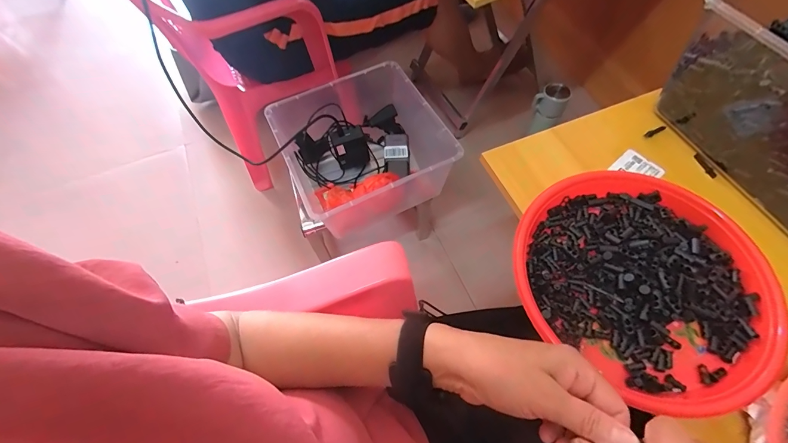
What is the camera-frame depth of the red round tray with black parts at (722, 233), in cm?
35.9
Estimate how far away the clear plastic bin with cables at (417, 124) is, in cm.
75.5
